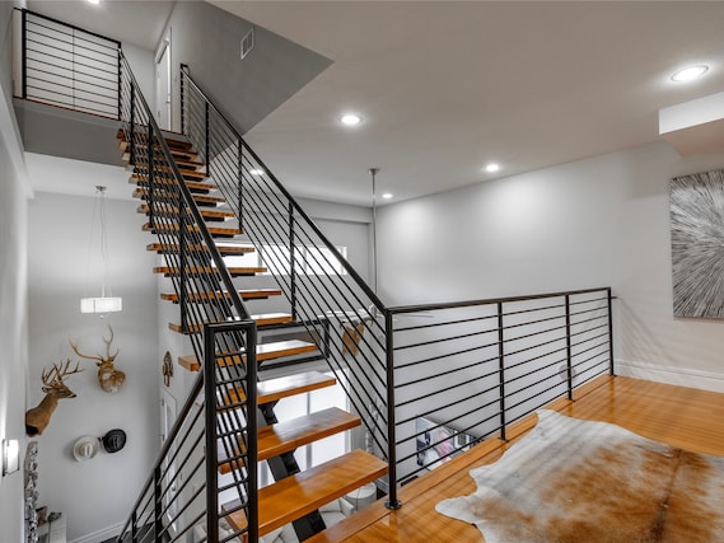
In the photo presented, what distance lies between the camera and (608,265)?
396 cm

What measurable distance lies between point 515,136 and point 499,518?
3153mm

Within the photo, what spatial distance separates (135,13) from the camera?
19.0 ft

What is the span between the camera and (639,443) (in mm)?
2469

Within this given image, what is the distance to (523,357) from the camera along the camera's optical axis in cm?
484

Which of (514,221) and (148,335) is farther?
(148,335)

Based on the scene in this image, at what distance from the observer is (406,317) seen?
6.72 metres

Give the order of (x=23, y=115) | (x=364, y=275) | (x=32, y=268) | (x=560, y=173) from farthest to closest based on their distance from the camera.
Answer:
(x=364, y=275) > (x=32, y=268) > (x=560, y=173) > (x=23, y=115)

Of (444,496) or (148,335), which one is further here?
(148,335)

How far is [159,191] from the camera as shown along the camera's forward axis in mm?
3412

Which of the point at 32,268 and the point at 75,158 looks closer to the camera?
the point at 75,158

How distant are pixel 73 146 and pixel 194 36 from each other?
200cm

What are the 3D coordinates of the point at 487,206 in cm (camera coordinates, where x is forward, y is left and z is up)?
(518, -181, 92)

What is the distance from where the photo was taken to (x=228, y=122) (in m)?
3.61

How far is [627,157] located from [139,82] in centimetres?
751

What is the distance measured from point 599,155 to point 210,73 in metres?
4.45

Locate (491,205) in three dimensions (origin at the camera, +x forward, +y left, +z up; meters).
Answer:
(5.13, -1.84, 0.93)

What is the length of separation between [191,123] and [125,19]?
249cm

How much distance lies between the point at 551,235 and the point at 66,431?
24.2ft

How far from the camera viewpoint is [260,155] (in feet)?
13.4

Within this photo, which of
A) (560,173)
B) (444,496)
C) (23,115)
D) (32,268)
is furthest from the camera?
(32,268)

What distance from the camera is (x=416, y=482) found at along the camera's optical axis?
221 cm

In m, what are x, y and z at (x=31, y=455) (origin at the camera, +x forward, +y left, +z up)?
(4.57, 3.91, -2.19)
